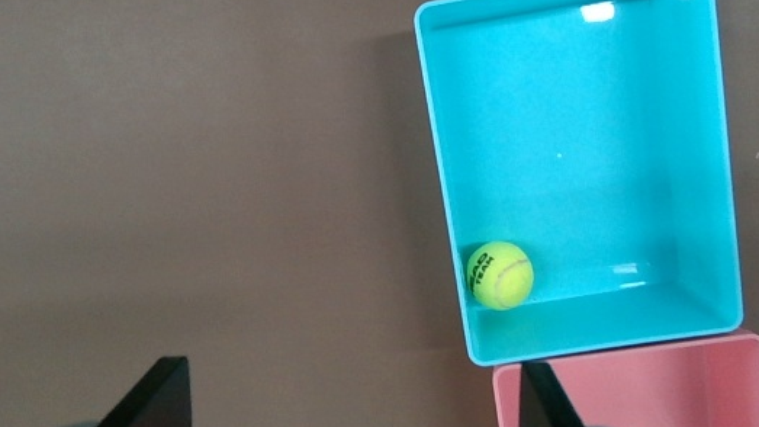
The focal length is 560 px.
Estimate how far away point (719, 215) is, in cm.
48.5
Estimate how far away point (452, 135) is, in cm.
57.2
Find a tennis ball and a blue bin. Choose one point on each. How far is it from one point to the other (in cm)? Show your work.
Tennis ball: at (501, 276), depth ≈ 53.1 cm
Blue bin: at (575, 87), depth ≈ 55.9 cm
Offset across the image ≈ 19.9 cm
Depth offset = 55.9 - 53.1 = 2.8 cm
Distance = √(offset across the image² + depth offset²) = √(19.9² + 2.8²) = 20.1 cm
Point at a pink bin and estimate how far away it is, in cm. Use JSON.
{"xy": [691, 398], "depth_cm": 59.6}
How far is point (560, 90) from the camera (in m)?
0.561
